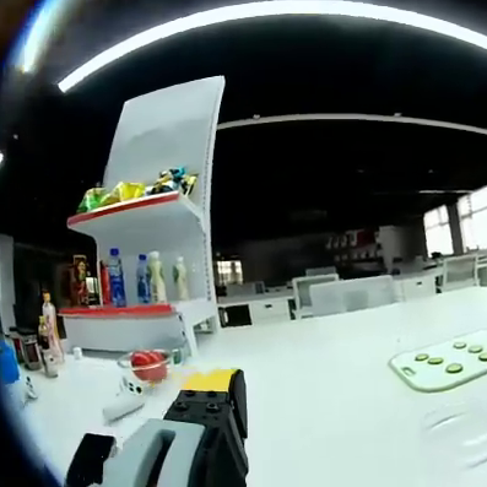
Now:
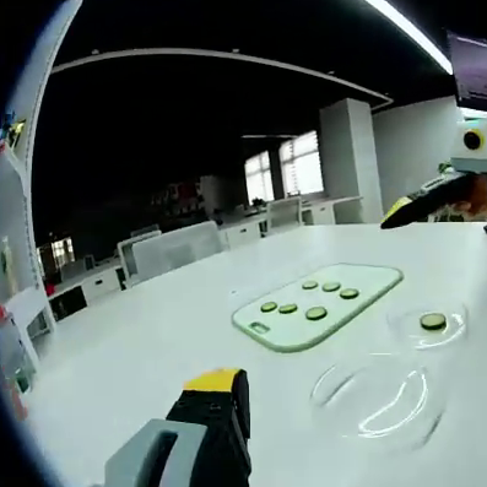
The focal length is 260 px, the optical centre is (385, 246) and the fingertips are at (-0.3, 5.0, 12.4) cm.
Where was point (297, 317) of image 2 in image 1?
[440, 368]
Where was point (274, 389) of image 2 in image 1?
[400, 415]
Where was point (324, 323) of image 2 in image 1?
[458, 376]
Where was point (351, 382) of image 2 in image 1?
[456, 418]
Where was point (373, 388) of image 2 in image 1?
[468, 425]
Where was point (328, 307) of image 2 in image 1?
[465, 364]
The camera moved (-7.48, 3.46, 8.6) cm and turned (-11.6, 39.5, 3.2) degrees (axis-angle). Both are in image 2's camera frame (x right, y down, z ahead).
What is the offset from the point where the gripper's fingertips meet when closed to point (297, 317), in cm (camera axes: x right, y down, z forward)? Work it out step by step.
Match in image 1: (440, 368)
Lens distortion: too large to triangulate
Depth ≈ 35.3 cm
Right of the camera ≈ -12.8 cm
Down from the camera ≈ 10.3 cm
From the fingertips = (right, down, depth) − fingertips = (-12.8, 10.3, 35.3) − (-0.3, 5.0, 12.4) = (-12.5, 5.3, 22.9) cm
Between the fingers? no
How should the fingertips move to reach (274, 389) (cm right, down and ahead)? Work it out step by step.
Match in image 1: (400, 415)
Lens distortion: too large to triangulate
Depth ≈ 21.3 cm
Right of the camera ≈ -11.1 cm
Down from the camera ≈ 14.2 cm
From the fingertips = (right, down, depth) − fingertips = (-11.1, 14.2, 21.3) − (-0.3, 5.0, 12.4) = (-10.8, 9.2, 8.9) cm
Between the fingers? no
